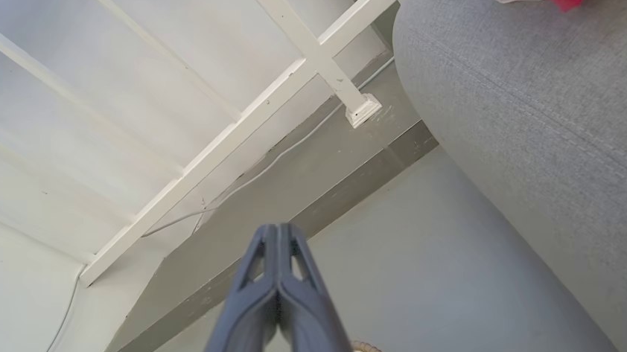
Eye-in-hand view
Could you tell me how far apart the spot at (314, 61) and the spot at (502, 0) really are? Around 18.8 inches.
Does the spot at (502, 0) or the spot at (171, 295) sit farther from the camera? The spot at (171, 295).
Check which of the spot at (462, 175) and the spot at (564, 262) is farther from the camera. The spot at (462, 175).
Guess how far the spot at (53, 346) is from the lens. Around 34.1 inches.
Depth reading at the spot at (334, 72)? Around 30.0 inches.
